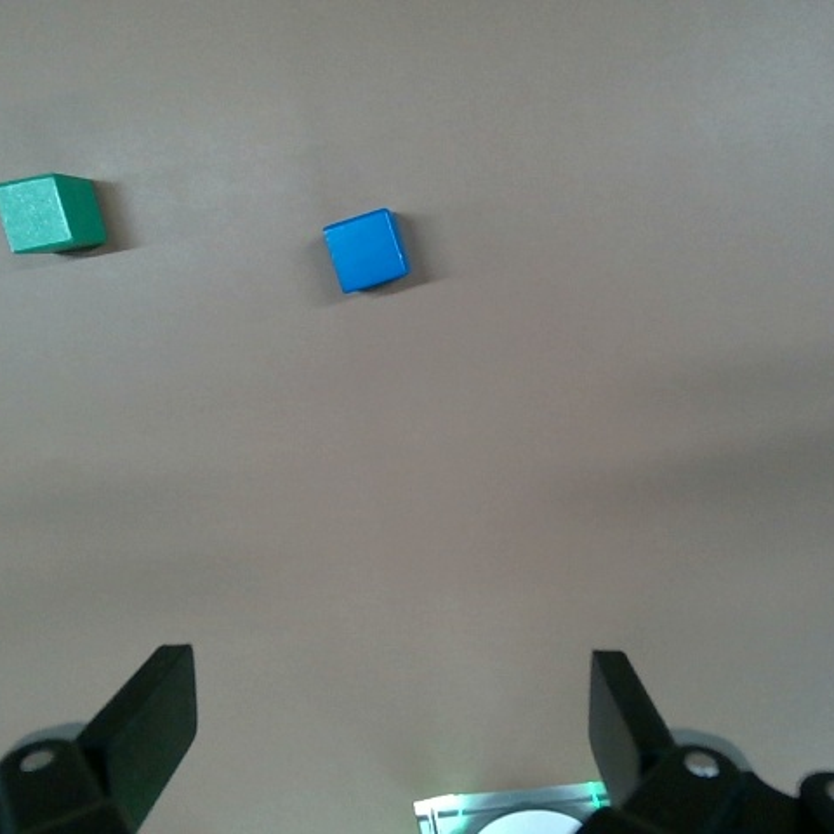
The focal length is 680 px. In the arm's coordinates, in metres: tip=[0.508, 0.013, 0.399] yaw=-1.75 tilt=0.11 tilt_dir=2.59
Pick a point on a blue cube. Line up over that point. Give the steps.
Blue cube: at (364, 244)
Spot straight below the gripper: (445, 384)
Gap right in the picture: about -0.055 m
Gap up in the picture: about 0.111 m
Picture right, in the arm's axes = (cos(yaw), sin(yaw)) = (cos(-1.75), sin(-1.75)) = (-0.178, -0.984)
Picture up, in the arm's axes = (-sin(yaw), cos(yaw)) = (0.984, -0.178)
Move = gap right * picture right + gap up * picture up = -0.055 * (-0.178, -0.984) + 0.111 * (0.984, -0.178) = (0.119, 0.034) m
Goal = tip + move = (0.508, 0.013) + (0.119, 0.034) = (0.627, 0.047) m
Distance to move = sqrt(0.119^2 + 0.034^2) = 0.124 m
Lined up before the move (within 0.02 m)? 0.124 >= 0.02, so no
